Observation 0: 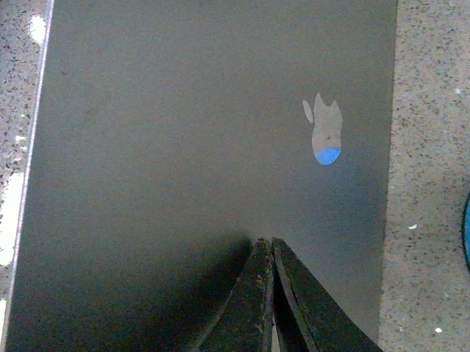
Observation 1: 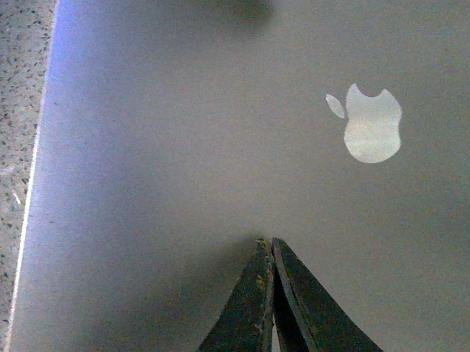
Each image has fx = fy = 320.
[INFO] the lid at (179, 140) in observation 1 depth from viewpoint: 9.8 centimeters
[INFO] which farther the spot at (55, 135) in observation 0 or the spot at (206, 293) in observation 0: the spot at (206, 293) in observation 0
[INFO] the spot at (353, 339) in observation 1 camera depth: 6.1 centimeters
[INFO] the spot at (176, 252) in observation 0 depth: 8.6 centimeters
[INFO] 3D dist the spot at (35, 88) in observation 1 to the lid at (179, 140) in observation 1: 11.9 centimeters
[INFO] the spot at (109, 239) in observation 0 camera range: 7.4 centimeters
